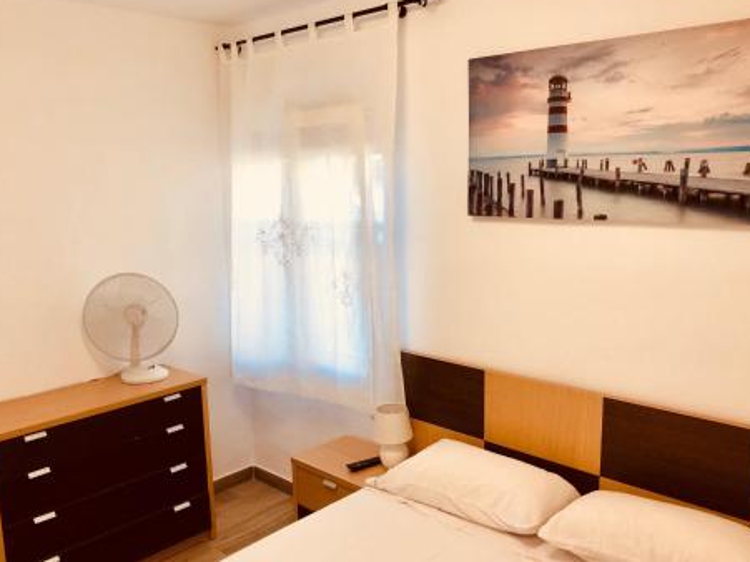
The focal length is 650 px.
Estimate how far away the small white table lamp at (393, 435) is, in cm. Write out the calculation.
Opposite edges: (387, 403), (397, 464)
Physical size parallel to the image plane ≈ 26.5 cm
Size in the image = √((397 - 387)² + (464 - 403)²) = 62 px
Depth = focal length · physical size / size in the image = 650 · 26.5 / 62 = 277.8 cm
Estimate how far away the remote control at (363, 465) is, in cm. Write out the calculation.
Opposite edges: (347, 469), (380, 459)
Physical size parallel to the image plane ≈ 15.1 cm
Size in the image = √((380 - 347)² + (469 - 459)²) = 34 px
Depth = focal length · physical size / size in the image = 650 · 15.1 / 34 = 288.7 cm
